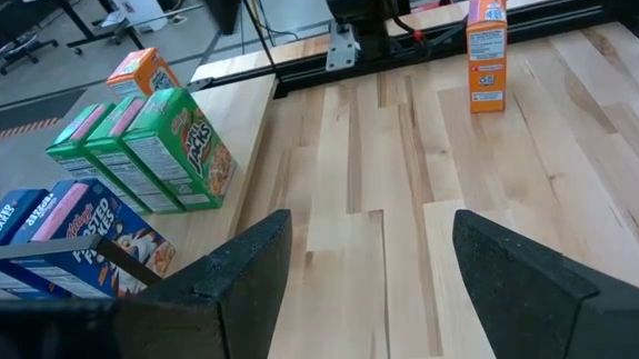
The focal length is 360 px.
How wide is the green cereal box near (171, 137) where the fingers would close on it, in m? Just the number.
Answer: 0.079
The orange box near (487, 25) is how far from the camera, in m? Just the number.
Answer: 0.387
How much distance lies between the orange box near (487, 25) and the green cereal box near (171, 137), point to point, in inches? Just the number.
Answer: 13.7
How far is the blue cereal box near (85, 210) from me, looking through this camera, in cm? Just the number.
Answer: 29.2
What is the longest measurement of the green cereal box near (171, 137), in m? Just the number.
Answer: 0.127
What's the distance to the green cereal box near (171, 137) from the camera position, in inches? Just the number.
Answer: 13.8
